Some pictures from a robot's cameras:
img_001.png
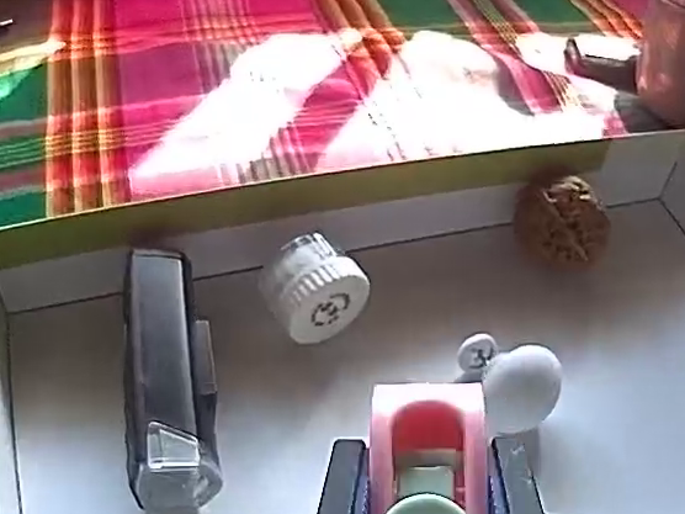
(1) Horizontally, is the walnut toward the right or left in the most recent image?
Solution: right
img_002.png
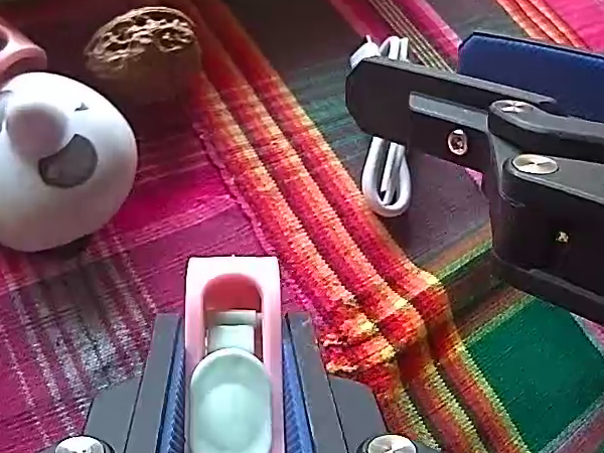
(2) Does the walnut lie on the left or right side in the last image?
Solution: left
